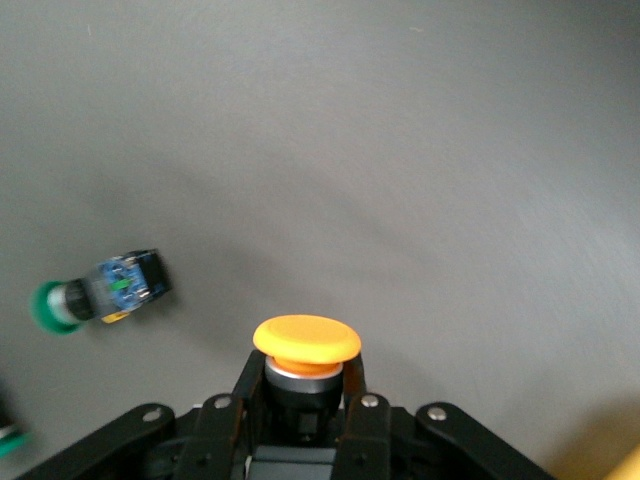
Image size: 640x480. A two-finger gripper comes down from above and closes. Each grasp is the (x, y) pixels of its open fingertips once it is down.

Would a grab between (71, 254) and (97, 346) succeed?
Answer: Yes

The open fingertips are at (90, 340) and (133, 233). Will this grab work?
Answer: Yes

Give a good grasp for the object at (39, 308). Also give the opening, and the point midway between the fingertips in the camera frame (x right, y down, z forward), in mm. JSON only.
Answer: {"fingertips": [[96, 251], [128, 329]], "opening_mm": 60, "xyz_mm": [-151, 35, 276]}

